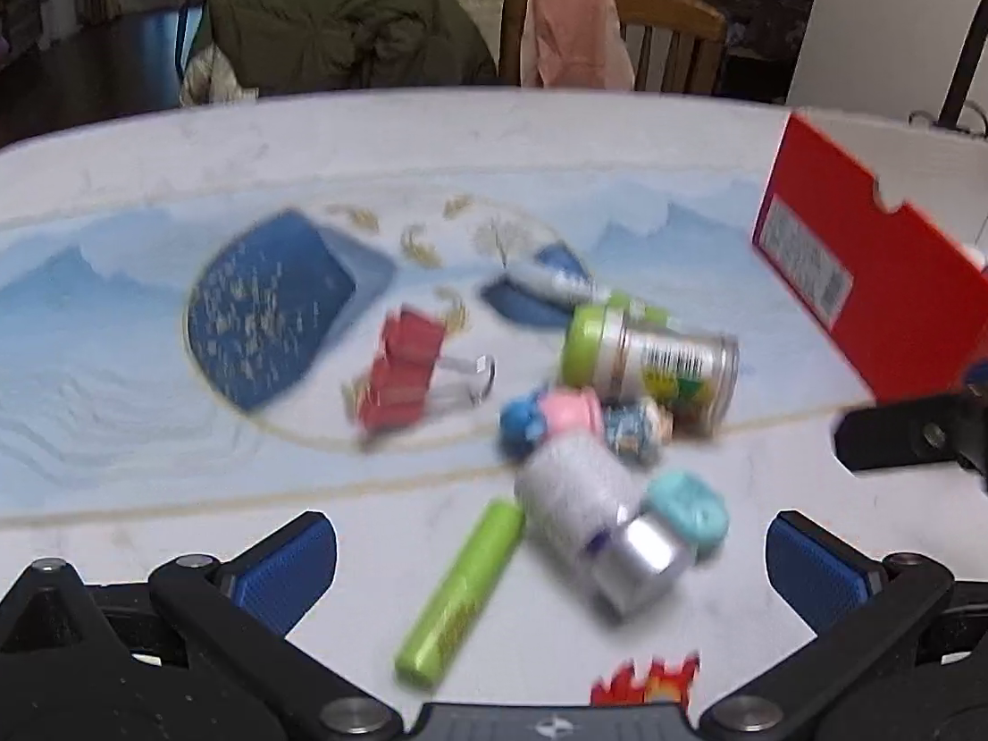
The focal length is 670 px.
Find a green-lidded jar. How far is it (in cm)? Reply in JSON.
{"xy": [626, 357], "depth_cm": 30.4}
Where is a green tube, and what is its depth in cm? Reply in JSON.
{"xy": [432, 644], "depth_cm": 21.2}
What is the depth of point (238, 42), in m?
1.038
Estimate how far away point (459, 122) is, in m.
0.577
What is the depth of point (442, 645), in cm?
21.4
